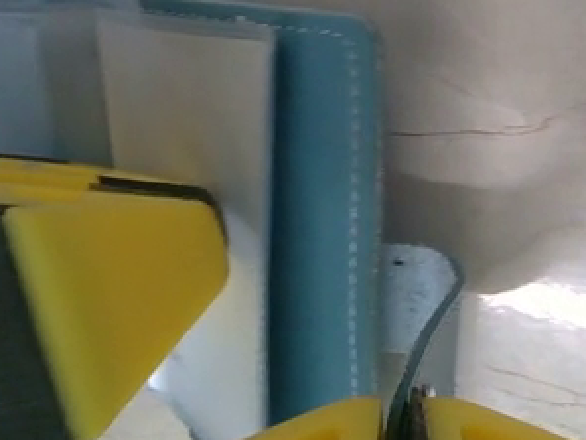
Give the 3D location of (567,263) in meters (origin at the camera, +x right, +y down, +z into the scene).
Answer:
(0.049, 0.008, 0.135)

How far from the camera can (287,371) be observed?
0.546 feet

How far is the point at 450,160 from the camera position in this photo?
0.462 feet

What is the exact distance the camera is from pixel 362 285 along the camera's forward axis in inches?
5.98

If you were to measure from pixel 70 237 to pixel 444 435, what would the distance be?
6.1cm

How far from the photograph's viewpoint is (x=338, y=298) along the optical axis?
0.15m

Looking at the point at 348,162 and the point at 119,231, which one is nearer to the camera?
the point at 119,231

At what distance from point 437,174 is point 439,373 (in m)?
0.04

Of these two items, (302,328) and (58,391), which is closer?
(58,391)

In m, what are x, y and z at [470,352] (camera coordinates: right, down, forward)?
(0.035, 0.026, 0.154)

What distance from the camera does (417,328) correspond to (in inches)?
6.16

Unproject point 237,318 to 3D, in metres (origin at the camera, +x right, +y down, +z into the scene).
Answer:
(-0.011, 0.020, 0.165)

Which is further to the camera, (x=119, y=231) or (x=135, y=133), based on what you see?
(x=135, y=133)

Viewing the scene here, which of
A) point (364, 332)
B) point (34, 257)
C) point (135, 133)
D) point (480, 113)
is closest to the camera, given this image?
point (34, 257)

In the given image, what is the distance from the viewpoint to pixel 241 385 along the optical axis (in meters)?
0.17

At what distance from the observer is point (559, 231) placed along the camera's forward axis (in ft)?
0.44

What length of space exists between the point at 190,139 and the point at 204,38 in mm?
21

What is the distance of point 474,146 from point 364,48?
0.03m

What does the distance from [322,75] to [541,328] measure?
0.204 feet

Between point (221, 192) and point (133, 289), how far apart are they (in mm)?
40

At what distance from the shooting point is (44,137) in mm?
183

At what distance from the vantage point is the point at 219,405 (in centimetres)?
17.8

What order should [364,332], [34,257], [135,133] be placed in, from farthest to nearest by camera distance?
1. [135,133]
2. [364,332]
3. [34,257]
